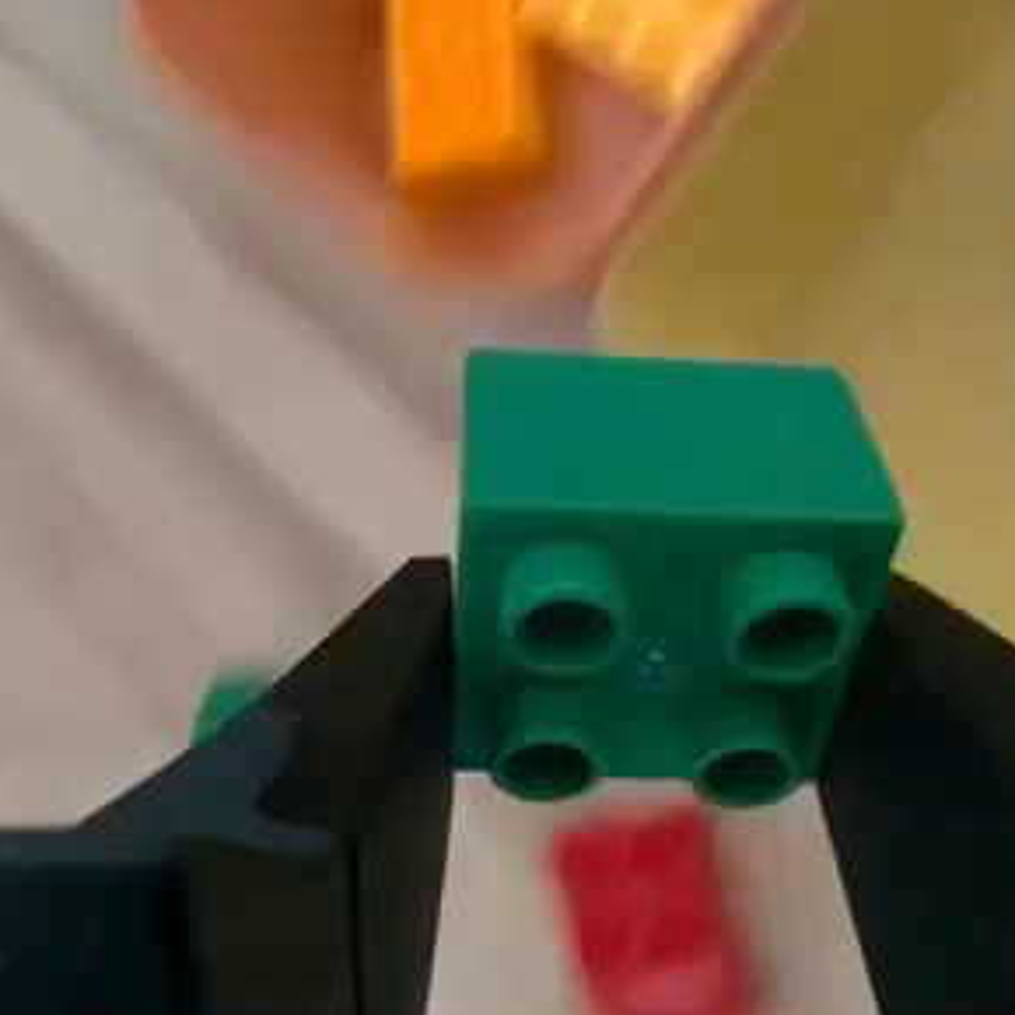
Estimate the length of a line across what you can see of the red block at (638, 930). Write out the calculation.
True span ≈ 3.1 cm
Edge pixels: (576, 947), (722, 909)
Apparent span = √((722 − 576)² + (947 − 909)²) = 151 px
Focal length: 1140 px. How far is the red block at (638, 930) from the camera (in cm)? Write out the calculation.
Depth = focal length × true span / apparent span = 1140 × 3.1 / 151 = 23.4 cm
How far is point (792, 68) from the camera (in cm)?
19.3
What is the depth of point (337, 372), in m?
0.303
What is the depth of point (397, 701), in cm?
7.4
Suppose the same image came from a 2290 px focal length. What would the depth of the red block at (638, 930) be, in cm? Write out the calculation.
Depth = focal length × true span / apparent span = 2290 × 3.1 / 151 = 47.0 cm
